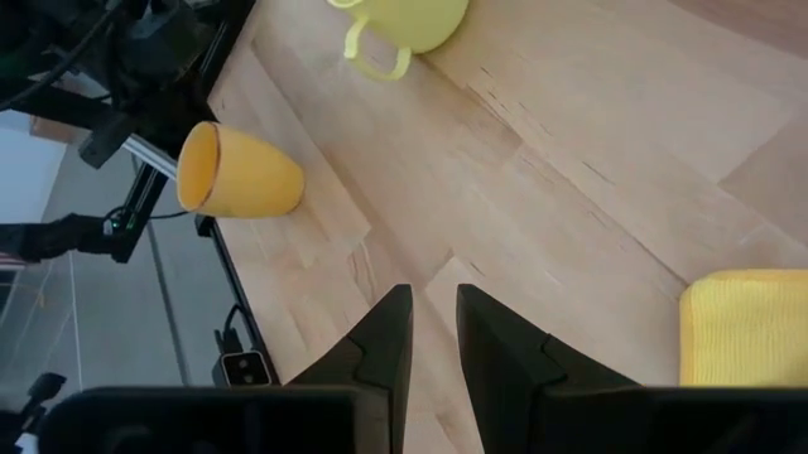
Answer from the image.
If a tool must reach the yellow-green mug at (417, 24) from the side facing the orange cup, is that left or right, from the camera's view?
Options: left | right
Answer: left
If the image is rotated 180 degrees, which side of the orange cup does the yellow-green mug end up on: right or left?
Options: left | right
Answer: left
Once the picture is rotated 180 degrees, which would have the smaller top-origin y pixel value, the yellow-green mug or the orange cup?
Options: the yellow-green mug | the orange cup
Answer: the orange cup
